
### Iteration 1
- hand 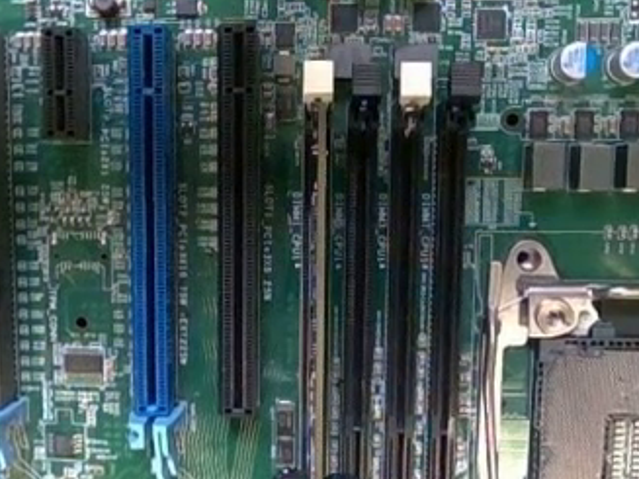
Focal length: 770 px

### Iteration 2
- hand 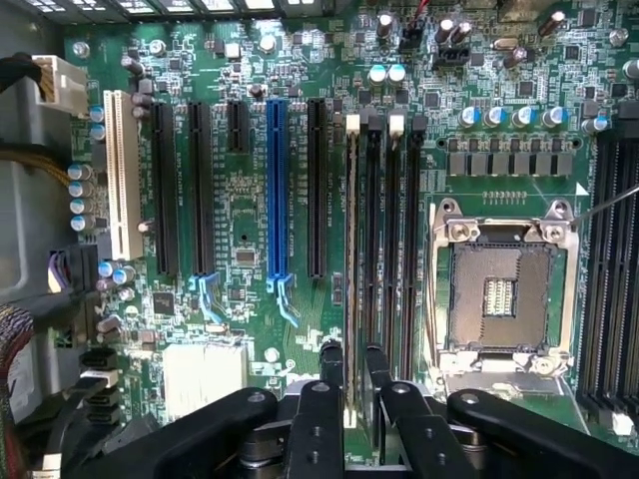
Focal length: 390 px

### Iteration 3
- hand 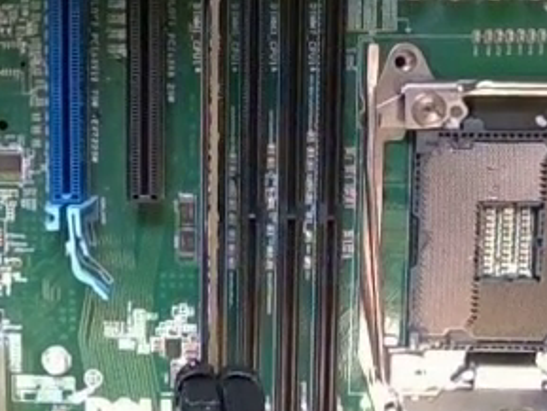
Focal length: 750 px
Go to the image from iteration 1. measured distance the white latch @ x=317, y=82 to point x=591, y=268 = 7.8cm
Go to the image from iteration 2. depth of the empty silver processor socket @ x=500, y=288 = 20.4cm
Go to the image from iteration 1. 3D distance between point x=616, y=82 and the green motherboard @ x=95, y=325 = 13.5cm
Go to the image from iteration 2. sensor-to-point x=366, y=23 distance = 19.6cm
